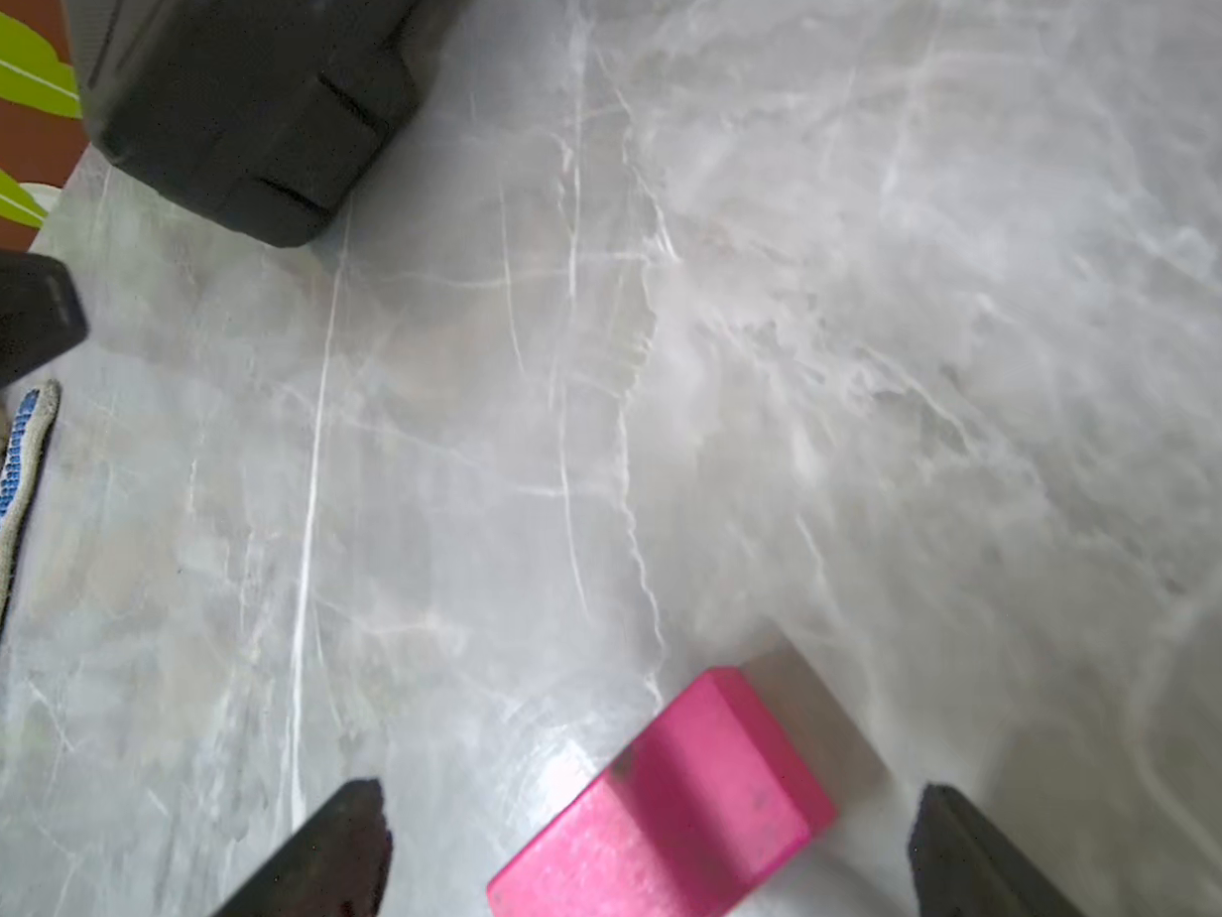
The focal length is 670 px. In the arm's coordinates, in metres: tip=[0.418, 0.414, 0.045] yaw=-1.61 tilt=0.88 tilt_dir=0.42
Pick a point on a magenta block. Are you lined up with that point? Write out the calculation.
Magenta block: pixel (662, 864)
Going straight down, the gripper lands at: (703, 802)
Offset right in the picture ~ -0.009 m
Offset up in the picture ~ -0.010 m
Picture right, in the arm's axes = (cos(yaw), sin(yaw)) = (cos(-1.61), sin(-1.61)) = (-0.039, -0.999)
Picture up, in the arm's axes = (-sin(yaw), cos(yaw)) = (0.999, -0.039)
Move = offset right * picture right + offset up * picture up = -0.009 * (-0.039, -0.999) + (-0.010) * (0.999, -0.039) = (-0.010, 0.009) m
Goal = tip + move = (0.418, 0.414) + (-0.010, 0.009) = (0.408, 0.423) m
Distance to move = sqrt((-0.010)**2 + 0.009**2) = 0.013 m
Lined up (within 0.02 m)? 0.013 < 0.02, so yes
